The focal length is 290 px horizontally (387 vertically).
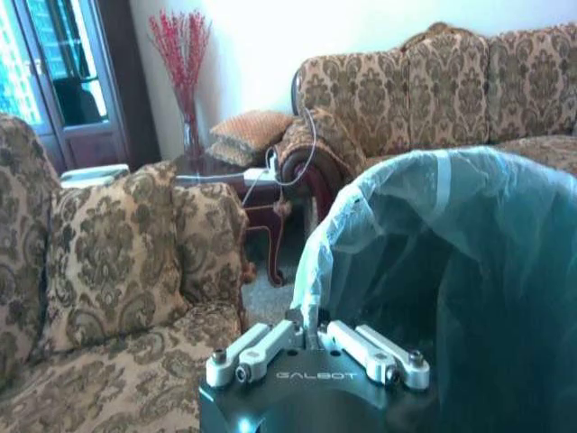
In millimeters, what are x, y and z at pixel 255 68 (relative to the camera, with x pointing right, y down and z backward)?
(-287, -871, -2254)

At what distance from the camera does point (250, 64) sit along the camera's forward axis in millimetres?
2247

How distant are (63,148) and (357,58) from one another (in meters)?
2.081

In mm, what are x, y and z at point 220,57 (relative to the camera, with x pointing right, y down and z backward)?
(-554, -927, -2236)

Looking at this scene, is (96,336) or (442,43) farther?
(442,43)

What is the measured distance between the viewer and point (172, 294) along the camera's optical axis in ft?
3.065

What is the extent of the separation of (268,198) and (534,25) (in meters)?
2.218

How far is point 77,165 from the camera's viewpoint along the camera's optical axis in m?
2.052

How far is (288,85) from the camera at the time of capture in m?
2.284

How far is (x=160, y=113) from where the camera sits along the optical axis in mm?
2353

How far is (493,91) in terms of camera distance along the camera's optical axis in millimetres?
1983

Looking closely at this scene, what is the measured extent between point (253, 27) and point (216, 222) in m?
1.570

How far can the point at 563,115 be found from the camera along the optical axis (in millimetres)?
1957

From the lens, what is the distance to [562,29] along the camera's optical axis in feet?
6.323

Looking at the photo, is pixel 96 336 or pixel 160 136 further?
pixel 160 136

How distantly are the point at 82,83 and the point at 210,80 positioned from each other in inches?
33.19

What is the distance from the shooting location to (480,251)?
0.814 ft

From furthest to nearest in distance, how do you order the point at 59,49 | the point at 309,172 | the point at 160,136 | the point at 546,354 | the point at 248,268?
the point at 160,136 > the point at 59,49 > the point at 309,172 > the point at 248,268 > the point at 546,354

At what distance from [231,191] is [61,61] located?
1.653 meters

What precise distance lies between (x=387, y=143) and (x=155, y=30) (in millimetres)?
1688

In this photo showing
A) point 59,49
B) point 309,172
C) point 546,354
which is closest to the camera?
point 546,354

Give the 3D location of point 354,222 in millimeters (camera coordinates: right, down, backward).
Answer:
(44, 2, -210)

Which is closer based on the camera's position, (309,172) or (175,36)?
(309,172)
